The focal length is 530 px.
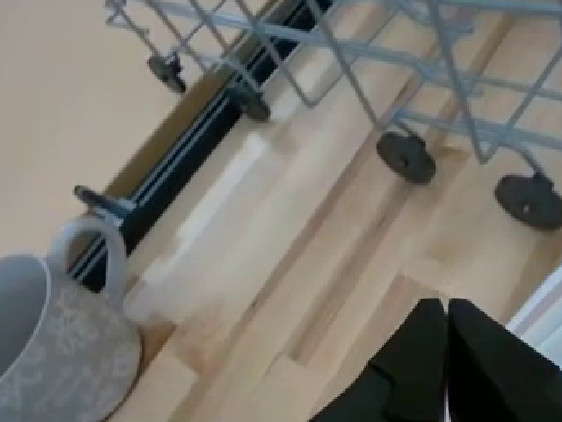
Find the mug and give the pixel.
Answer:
(23,349)

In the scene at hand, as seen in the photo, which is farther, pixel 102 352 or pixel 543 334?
pixel 102 352

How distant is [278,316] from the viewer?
0.365 meters

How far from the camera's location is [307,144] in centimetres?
44.5

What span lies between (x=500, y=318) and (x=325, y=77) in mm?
279

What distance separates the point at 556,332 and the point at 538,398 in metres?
0.216

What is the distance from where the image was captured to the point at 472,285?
0.305m

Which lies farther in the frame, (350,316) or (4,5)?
(4,5)

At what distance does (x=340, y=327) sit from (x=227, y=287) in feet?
0.337

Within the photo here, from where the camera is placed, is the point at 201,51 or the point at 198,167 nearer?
the point at 198,167

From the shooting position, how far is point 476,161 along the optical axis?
352mm

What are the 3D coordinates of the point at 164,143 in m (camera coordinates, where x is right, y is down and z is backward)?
(-0.114, -0.068, -0.567)

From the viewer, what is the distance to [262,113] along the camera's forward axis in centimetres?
48.2

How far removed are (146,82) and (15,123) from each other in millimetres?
202

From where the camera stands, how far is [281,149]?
0.456m

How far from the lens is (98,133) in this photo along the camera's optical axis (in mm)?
613

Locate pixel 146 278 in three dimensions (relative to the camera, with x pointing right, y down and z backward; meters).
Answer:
(-0.106, 0.055, -0.449)

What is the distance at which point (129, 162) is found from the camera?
1.827ft
